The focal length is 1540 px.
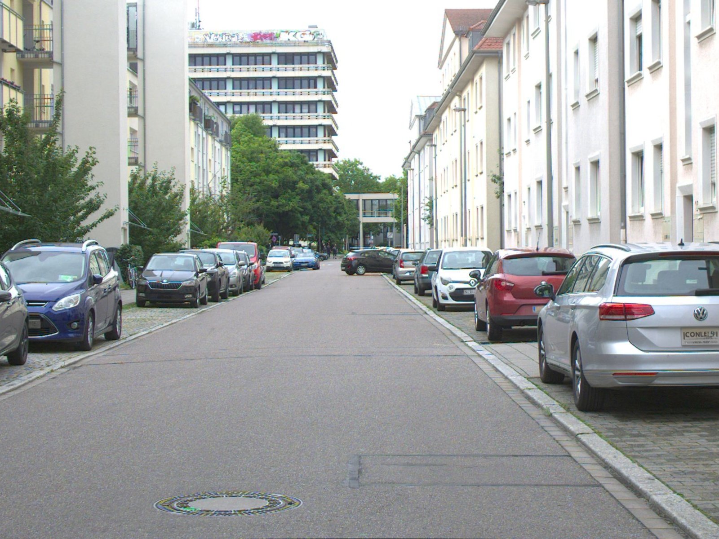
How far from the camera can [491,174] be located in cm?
7435

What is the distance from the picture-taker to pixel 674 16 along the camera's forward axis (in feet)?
106

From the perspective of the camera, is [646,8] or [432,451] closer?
[432,451]

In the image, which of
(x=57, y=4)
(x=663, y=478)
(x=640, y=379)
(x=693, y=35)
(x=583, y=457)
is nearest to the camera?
(x=663, y=478)

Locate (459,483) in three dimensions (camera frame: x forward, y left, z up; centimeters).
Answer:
(963, -63, -133)

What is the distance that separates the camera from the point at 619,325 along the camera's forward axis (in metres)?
12.6

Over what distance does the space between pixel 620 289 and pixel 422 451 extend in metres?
2.65

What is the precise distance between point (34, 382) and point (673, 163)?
18.3 meters

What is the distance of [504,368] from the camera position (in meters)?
18.3

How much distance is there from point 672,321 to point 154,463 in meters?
4.49

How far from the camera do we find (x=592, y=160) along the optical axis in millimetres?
40234

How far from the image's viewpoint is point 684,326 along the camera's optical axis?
1251 cm

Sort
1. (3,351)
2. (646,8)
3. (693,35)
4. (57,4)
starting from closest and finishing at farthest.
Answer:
1. (3,351)
2. (693,35)
3. (646,8)
4. (57,4)

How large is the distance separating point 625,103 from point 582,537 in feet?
93.8

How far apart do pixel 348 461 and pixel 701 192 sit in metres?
20.5

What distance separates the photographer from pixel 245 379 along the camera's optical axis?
16.8 m

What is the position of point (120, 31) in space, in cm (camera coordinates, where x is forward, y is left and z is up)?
(6065, 940, 930)

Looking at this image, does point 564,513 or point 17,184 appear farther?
point 17,184

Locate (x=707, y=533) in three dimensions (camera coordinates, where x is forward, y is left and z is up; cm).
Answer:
(784, -177, -134)

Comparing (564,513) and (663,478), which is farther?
(663,478)

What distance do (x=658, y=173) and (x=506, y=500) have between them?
24.9 metres

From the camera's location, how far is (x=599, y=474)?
33.0 ft

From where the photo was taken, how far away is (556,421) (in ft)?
42.8
